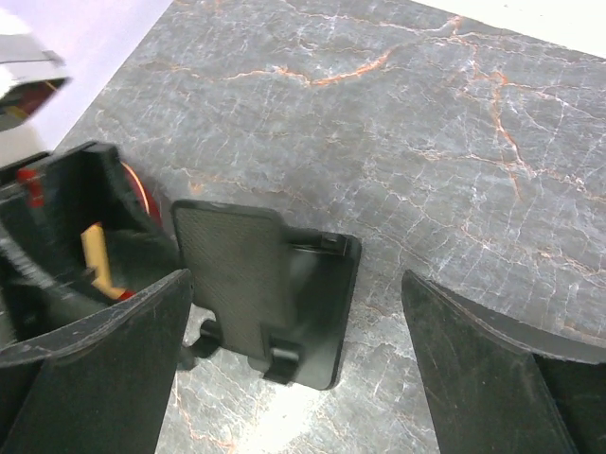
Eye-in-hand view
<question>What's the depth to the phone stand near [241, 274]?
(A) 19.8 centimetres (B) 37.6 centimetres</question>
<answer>A</answer>
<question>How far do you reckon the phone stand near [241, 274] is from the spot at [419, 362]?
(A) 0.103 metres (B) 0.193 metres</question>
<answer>A</answer>
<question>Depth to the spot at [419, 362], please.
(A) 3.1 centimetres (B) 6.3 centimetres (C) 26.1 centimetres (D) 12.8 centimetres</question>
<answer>D</answer>
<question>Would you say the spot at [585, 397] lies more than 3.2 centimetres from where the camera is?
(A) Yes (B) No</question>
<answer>A</answer>
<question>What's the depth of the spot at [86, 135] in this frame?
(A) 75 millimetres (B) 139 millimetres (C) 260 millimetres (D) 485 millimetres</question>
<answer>D</answer>
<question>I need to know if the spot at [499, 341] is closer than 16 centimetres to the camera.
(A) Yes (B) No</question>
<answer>A</answer>
